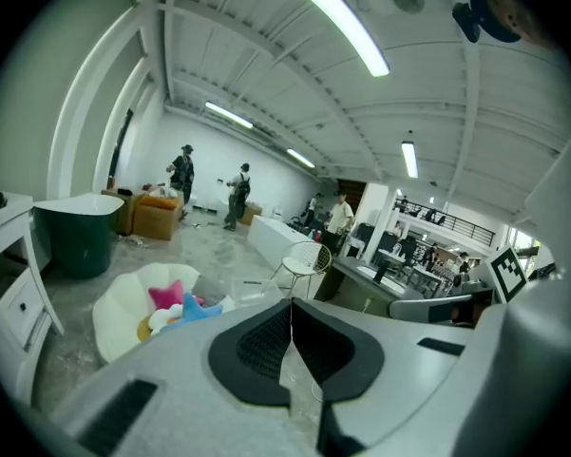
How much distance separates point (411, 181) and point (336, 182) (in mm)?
3043

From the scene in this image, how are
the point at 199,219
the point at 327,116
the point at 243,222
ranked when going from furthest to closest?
the point at 243,222 > the point at 199,219 > the point at 327,116

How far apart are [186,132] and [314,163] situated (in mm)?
3971

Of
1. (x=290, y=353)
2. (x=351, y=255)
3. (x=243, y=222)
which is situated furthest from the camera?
(x=243, y=222)

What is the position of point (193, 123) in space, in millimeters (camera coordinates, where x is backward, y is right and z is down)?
(-3092, -2580, -2952)

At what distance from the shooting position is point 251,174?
466.4cm

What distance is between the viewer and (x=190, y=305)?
0.602 m

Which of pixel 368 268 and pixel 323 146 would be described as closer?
pixel 368 268

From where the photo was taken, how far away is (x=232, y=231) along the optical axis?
3310 millimetres

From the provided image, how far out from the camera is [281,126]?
3120 millimetres

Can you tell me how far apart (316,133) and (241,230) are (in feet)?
10.002

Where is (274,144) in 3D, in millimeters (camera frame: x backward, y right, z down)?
(-4597, -402, -2920)

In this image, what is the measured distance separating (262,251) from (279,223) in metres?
0.811

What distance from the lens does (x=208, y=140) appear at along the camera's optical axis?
3.523m

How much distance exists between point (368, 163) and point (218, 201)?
179.78 inches

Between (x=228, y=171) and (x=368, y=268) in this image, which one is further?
(x=228, y=171)

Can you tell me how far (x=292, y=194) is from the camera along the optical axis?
233.95 inches

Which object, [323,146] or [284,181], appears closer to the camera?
[323,146]

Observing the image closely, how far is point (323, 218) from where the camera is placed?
523.7cm

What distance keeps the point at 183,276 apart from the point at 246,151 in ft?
14.600

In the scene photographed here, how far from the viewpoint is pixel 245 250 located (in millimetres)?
2547

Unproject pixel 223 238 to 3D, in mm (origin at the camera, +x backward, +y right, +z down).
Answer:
(-2706, -1217, 187)

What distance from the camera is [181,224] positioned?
250.8 cm
